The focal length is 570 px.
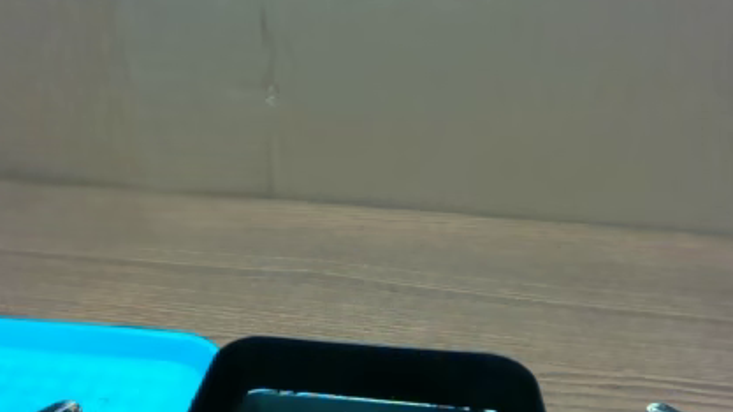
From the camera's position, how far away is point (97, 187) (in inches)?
26.62

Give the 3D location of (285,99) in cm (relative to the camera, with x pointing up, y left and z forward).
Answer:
(11.3, 8.6, 61.3)

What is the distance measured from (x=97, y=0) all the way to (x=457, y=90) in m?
0.383

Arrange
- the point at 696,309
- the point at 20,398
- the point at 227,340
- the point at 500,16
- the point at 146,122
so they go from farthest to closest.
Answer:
1. the point at 146,122
2. the point at 500,16
3. the point at 696,309
4. the point at 227,340
5. the point at 20,398

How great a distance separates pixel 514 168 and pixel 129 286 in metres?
0.401

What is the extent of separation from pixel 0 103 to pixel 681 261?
0.754 meters

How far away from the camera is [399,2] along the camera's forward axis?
22.03 inches

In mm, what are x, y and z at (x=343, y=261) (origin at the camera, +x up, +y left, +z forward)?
(-52, 21, 532)

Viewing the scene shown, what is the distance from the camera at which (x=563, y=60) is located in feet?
1.855

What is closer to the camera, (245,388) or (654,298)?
(245,388)

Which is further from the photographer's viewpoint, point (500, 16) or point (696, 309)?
point (500, 16)

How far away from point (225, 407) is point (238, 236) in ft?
0.840

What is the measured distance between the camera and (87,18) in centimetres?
59.9

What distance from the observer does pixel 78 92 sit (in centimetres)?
63.6

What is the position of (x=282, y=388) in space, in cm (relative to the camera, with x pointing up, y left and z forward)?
(-11.6, 5.4, 35.8)

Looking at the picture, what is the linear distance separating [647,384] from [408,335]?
167 millimetres

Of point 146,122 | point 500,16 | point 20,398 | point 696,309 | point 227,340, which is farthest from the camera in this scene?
point 146,122

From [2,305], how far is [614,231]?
22.88 inches

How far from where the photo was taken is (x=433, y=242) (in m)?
0.574

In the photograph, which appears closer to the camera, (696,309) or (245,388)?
(245,388)

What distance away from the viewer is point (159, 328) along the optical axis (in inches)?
16.78

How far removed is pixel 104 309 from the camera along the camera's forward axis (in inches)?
17.54

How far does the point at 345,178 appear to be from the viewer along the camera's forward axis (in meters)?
0.646
